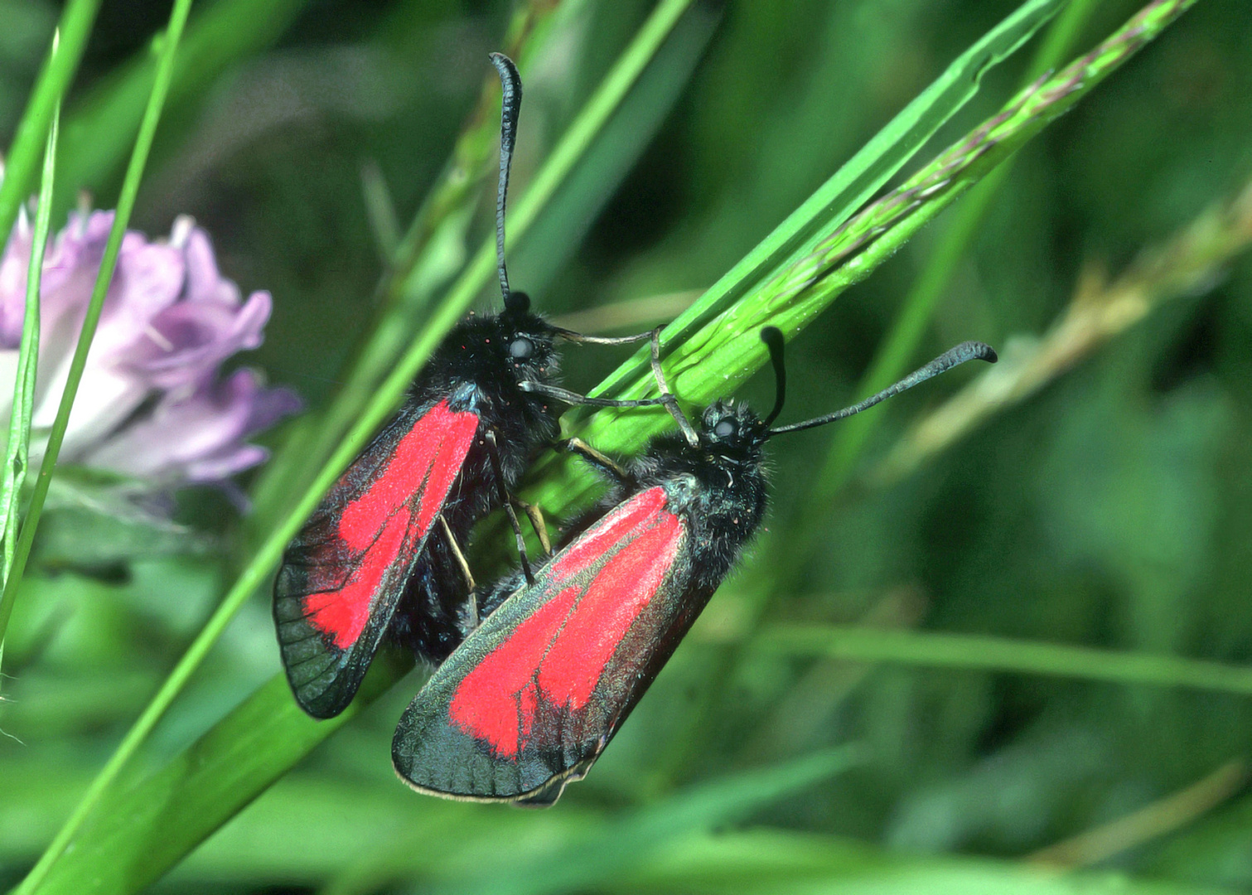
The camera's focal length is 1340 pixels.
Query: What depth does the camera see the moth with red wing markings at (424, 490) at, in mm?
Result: Somewhere near 50 mm.
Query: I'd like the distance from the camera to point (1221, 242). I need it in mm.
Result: The camera is 63 mm from point (1221, 242).
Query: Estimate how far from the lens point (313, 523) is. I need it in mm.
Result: It's about 51 mm away.
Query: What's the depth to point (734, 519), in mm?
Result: Looks like 51 mm.
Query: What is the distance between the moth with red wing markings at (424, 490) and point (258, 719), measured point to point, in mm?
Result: It's about 10 mm.
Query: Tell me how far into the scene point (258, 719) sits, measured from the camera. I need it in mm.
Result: Somewhere near 47 mm.
